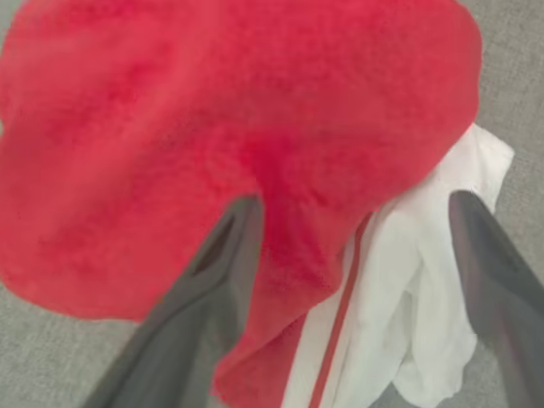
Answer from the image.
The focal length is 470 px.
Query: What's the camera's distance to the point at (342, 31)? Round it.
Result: 13 cm
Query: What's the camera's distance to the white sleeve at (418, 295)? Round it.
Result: 16 cm
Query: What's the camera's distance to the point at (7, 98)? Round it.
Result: 16 cm
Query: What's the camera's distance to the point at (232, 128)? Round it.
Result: 14 cm
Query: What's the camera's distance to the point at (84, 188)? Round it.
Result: 16 cm
